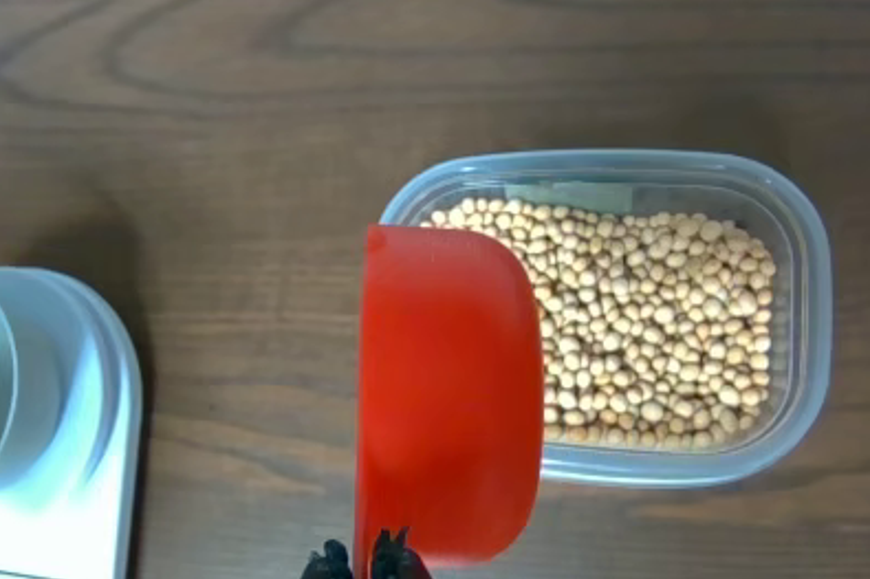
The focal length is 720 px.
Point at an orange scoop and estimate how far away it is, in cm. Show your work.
Pixel: (450, 333)
Opposite edges: (360, 408), (540, 414)
Apparent span = sqrt((540 - 360)^2 + (414 - 408)^2) = 180 px
Real span: about 2.9 cm
Distance from the camera = focal length * real span / apparent span = 720 * 2.9 / 180 = 11.6 cm
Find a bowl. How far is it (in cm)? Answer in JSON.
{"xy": [606, 181], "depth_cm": 26.8}
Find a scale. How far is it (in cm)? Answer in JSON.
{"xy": [1, 575], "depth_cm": 36.9}
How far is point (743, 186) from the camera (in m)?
0.252
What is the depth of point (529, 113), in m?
0.348
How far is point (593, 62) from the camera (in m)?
0.343
